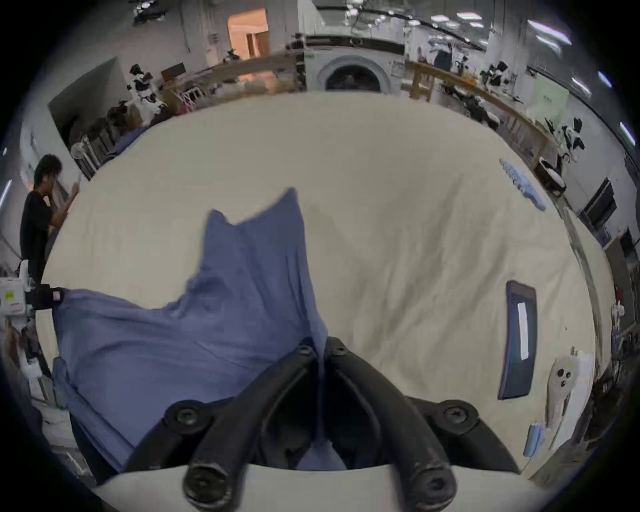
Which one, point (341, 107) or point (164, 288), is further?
point (341, 107)

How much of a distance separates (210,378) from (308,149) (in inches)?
14.36

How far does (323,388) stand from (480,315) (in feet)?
0.677

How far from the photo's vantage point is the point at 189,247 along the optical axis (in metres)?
0.220

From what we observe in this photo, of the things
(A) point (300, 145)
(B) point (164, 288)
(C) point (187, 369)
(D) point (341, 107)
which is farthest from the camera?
(D) point (341, 107)

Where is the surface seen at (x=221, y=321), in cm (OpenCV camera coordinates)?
(-9.7, 6.4, 16.5)

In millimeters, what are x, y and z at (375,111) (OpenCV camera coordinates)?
(156, -405, 417)

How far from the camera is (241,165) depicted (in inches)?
11.65

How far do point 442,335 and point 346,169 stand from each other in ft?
0.864

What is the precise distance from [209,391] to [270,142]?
411 millimetres

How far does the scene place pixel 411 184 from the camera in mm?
261

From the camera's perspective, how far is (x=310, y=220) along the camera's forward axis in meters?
0.232

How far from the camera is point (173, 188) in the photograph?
28.2cm

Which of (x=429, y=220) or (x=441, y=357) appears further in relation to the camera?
(x=429, y=220)

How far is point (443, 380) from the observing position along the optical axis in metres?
0.139

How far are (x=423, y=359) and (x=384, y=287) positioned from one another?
3.39 inches

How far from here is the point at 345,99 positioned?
0.476m

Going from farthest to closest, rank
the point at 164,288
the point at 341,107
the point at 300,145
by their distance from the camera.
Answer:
the point at 341,107
the point at 300,145
the point at 164,288

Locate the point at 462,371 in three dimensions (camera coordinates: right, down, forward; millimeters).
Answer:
(152, 123, 139)

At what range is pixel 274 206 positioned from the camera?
9.53 inches

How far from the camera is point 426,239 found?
0.214 metres

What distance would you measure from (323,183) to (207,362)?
0.876 ft

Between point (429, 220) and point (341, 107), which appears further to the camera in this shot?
point (341, 107)
